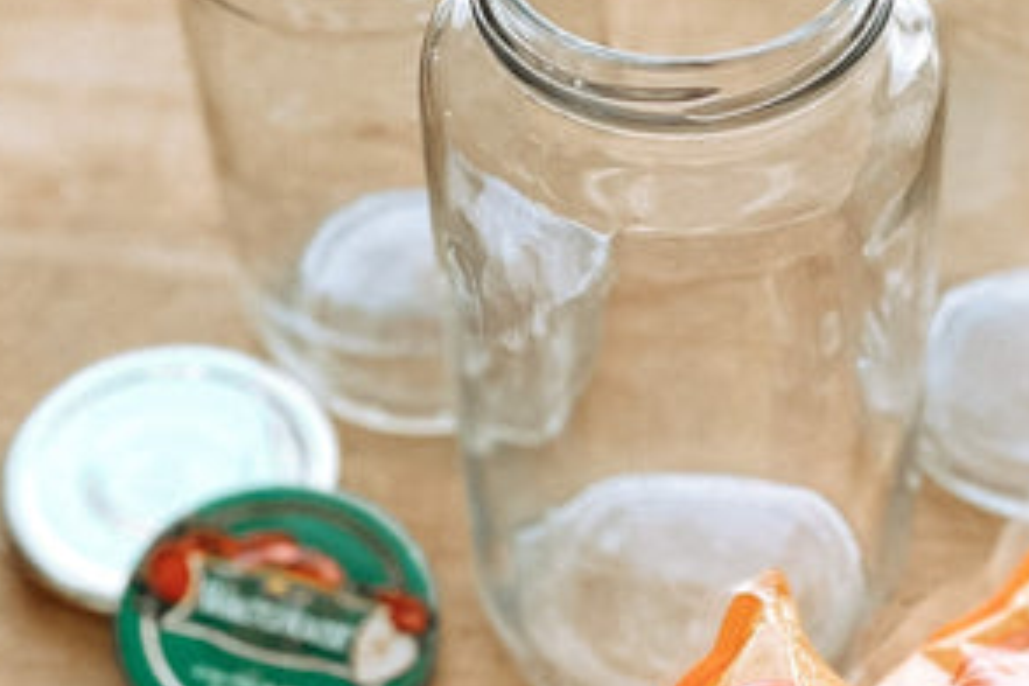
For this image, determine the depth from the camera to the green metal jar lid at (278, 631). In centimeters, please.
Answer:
84.9
